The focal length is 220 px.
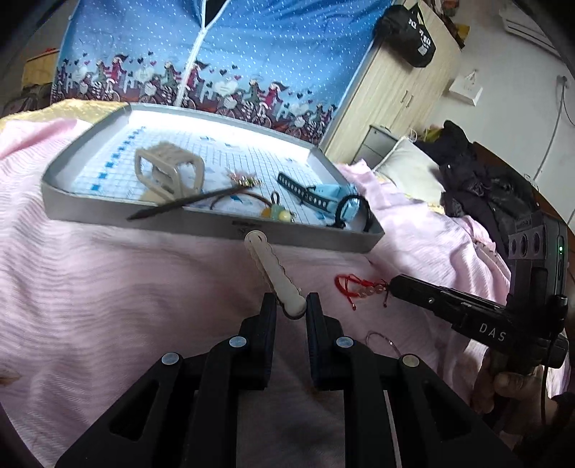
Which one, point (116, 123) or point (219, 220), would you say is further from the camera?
point (116, 123)

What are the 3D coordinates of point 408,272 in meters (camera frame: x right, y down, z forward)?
(0.150, 0.038, 0.246)

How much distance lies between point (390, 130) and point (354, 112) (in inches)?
12.17

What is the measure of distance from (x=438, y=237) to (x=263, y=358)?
459 millimetres

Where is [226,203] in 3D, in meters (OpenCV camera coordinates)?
(-0.060, -0.038, 0.204)

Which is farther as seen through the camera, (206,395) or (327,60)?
(327,60)

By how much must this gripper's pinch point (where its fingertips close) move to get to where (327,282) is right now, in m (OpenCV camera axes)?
(0.032, -0.002, 0.046)

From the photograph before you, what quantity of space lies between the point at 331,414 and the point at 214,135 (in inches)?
14.70

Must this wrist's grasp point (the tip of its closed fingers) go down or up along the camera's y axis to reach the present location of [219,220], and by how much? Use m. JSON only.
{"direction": "up", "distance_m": 0.051}

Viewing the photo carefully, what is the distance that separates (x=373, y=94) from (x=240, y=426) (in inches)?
54.94

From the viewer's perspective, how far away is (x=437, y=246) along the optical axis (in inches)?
13.80

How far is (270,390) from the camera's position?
0.094m

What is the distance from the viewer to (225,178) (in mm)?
235

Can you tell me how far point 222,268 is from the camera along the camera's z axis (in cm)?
14.7

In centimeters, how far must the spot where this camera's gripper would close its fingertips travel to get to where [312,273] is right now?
5.3

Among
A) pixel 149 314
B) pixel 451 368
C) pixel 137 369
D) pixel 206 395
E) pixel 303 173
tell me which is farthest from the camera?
pixel 303 173

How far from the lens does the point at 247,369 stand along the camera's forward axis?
0.220 feet

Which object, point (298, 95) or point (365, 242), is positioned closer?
point (365, 242)

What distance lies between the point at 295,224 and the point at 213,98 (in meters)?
0.880

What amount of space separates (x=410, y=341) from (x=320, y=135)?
3.822ft

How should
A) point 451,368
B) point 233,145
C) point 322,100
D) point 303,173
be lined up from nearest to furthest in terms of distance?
point 451,368, point 233,145, point 303,173, point 322,100

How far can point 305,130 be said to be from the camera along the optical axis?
3.366ft

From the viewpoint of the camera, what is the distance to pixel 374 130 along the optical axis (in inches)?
43.91

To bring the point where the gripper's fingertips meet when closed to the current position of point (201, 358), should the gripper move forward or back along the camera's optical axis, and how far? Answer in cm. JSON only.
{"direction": "back", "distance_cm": 6.0}

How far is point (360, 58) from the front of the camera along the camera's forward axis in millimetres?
791

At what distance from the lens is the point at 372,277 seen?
21.0cm

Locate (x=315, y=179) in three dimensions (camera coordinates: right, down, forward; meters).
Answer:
(0.044, -0.103, 0.349)
